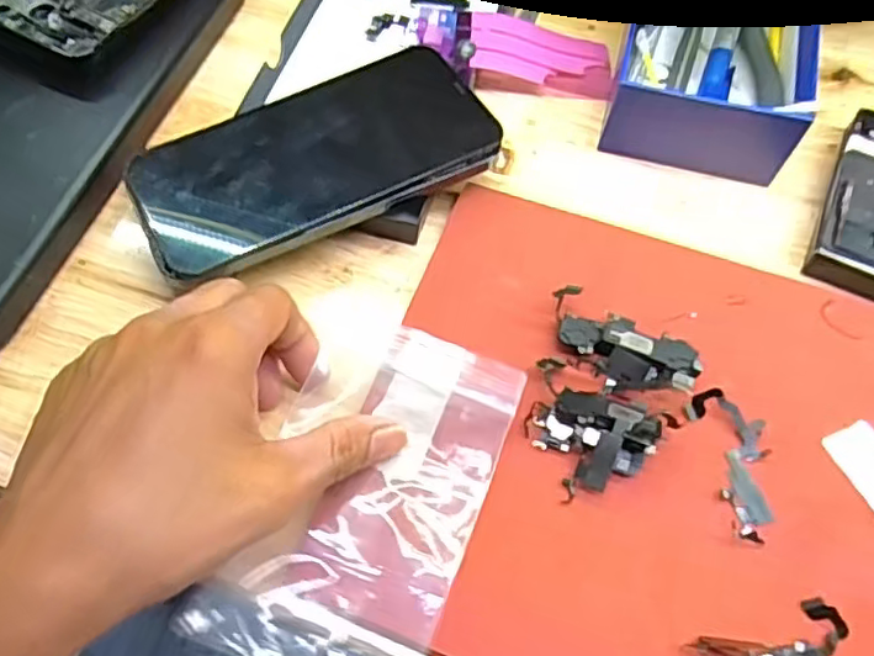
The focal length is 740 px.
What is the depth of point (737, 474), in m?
0.270
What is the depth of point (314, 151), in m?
0.322
